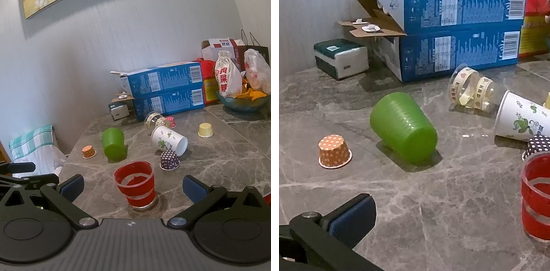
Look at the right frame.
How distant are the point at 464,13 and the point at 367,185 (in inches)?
16.69

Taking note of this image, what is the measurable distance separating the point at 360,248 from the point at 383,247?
0.081 feet

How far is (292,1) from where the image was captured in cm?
67.0

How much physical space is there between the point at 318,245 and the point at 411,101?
1.148 feet

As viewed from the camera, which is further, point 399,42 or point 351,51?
point 351,51

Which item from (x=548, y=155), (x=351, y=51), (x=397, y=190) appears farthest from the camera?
(x=351, y=51)

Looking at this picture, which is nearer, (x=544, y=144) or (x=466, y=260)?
(x=466, y=260)

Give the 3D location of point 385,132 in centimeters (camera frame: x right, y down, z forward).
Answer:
(-4.0, -0.4, 40.5)

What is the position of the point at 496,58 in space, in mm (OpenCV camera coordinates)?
(194, -188, 688)

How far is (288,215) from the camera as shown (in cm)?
33.4

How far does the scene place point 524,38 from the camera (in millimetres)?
723

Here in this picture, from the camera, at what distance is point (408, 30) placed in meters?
0.570

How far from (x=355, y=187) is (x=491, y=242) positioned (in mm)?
180

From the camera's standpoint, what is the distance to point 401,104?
1.332ft

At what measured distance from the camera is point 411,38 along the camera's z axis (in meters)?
0.586

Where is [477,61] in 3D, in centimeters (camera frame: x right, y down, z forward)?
(14.3, -17.3, 67.2)

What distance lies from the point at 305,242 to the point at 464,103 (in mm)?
455

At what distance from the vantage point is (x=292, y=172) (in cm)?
40.1

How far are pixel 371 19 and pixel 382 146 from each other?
42.3 cm

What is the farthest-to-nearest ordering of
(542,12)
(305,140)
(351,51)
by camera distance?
(542,12) > (351,51) > (305,140)

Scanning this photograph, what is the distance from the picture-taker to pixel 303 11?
0.696 metres

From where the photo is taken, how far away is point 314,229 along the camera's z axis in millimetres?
91

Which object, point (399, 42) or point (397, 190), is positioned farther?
point (399, 42)
